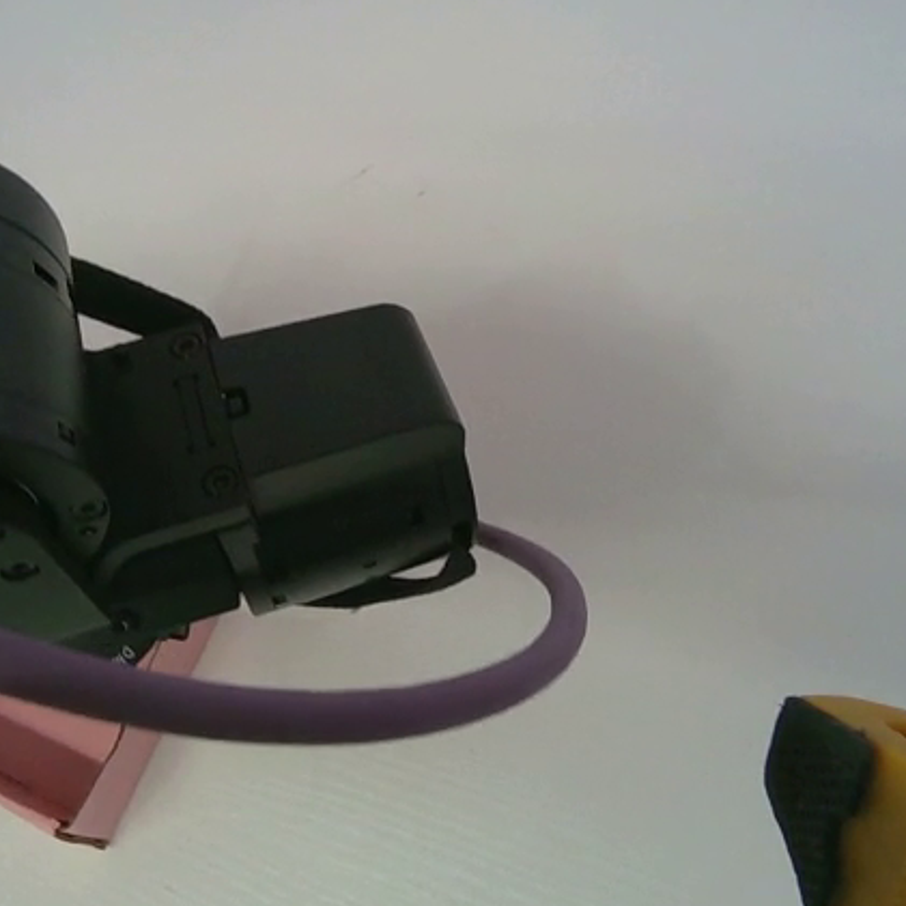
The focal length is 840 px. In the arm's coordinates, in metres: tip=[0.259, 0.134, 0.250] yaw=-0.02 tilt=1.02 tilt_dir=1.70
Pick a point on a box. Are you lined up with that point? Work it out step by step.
Box: at (22, 754)
Where the gripper would land, going straight down: (513, 878)
Gap right in the picture: about -0.202 m
Gap up in the picture: about 0.050 m
Picture right, in the arm's axes = (cos(yaw), sin(yaw)) = (cos(-0.02), sin(-0.02)) = (1.000, -0.020)
Picture up, in the arm's axes = (-sin(yaw), cos(yaw)) = (0.020, 1.000)
Move = gap right * picture right + gap up * picture up = -0.202 * (1.000, -0.020) + 0.050 * (0.020, 1.000) = (-0.201, 0.054) m
Goal = tip + move = (0.259, 0.134) + (-0.201, 0.054) = (0.058, 0.188) m
Distance to move = sqrt((-0.201)^2 + 0.054^2) = 0.208 m
Lined up (within 0.02 m)? 0.208 >= 0.02, so no
